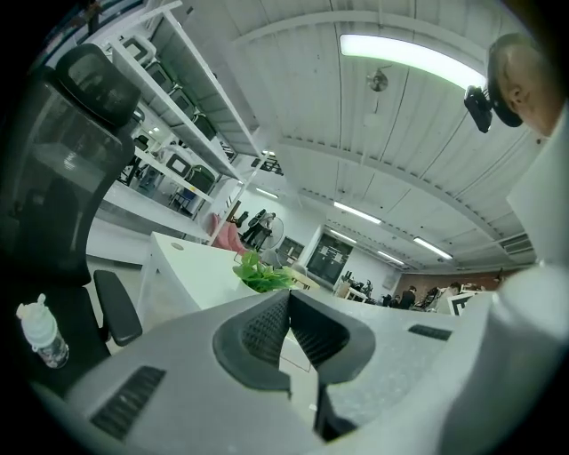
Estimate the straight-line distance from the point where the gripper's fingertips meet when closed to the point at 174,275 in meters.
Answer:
0.401

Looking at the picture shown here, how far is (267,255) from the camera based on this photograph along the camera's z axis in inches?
93.64

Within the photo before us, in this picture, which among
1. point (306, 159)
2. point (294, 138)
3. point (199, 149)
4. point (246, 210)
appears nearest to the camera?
point (199, 149)

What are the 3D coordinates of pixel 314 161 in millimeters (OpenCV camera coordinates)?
(606, -1398, 2773)

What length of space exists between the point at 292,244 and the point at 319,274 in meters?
1.664

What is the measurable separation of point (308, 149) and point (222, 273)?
7.988 ft

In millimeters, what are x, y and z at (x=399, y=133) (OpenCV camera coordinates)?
(1455, -1174, 1223)

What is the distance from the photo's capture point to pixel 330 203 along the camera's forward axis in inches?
156.20

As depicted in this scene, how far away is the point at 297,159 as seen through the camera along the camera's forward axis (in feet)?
9.921

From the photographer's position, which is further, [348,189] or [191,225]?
[348,189]

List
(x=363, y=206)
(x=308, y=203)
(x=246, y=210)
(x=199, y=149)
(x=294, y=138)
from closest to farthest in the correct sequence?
(x=199, y=149), (x=294, y=138), (x=363, y=206), (x=308, y=203), (x=246, y=210)

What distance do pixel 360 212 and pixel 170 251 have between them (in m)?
3.242

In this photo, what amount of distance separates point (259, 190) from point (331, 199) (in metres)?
3.130

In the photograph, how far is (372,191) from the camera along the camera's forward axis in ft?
8.494

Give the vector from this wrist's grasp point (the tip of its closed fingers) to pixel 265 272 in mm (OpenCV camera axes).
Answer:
(-66, 78, 242)

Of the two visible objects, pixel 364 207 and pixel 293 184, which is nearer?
pixel 364 207

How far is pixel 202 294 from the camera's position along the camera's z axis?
30.9 cm

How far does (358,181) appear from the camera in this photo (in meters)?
2.580

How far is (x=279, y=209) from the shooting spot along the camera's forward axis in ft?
17.146

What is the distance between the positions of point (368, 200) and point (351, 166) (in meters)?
1.105

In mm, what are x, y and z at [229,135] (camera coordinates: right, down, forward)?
(-752, -1177, 1506)

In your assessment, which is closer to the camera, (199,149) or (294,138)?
(199,149)

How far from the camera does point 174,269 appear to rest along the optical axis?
1.061 feet

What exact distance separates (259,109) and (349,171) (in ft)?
6.590

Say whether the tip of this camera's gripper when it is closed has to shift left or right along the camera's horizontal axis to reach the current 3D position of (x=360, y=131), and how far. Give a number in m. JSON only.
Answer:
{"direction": "right", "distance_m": 1.056}

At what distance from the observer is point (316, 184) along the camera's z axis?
3.633 meters

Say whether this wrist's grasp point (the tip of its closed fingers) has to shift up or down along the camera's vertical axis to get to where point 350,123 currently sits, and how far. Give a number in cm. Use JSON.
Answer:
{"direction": "up", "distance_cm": 148.8}
